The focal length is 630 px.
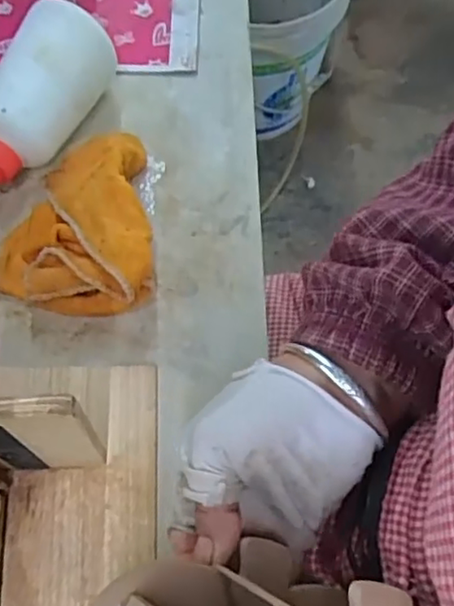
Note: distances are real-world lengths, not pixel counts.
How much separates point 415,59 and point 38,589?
1335 millimetres

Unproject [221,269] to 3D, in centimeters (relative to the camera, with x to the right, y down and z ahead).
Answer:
(-0.4, -2.0, 40.0)

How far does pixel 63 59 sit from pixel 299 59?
0.76 m

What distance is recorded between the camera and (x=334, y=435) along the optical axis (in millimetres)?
268

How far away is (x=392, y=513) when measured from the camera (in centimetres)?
26.9

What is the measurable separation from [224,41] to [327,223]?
0.73 m

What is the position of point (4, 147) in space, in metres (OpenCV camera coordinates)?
(-0.134, -0.093, 0.385)

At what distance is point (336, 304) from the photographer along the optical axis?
28.1 centimetres

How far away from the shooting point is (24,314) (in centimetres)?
38.1

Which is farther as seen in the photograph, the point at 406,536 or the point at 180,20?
the point at 180,20

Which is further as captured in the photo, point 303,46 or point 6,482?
point 303,46

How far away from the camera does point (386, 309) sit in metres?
0.27

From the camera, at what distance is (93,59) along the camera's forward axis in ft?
1.34

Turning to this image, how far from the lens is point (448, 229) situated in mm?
268

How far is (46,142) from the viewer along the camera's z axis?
401 millimetres

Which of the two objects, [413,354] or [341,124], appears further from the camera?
[341,124]

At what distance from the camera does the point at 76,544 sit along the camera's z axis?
318mm

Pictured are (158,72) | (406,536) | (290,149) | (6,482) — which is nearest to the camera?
(406,536)

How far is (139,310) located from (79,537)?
0.14 meters

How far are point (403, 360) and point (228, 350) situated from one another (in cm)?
13.3

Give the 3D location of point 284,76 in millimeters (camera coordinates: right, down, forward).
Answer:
(93, -373, 1103)

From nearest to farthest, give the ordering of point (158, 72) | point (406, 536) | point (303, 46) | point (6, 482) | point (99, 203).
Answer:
1. point (406, 536)
2. point (6, 482)
3. point (99, 203)
4. point (158, 72)
5. point (303, 46)

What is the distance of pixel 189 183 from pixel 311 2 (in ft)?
3.01
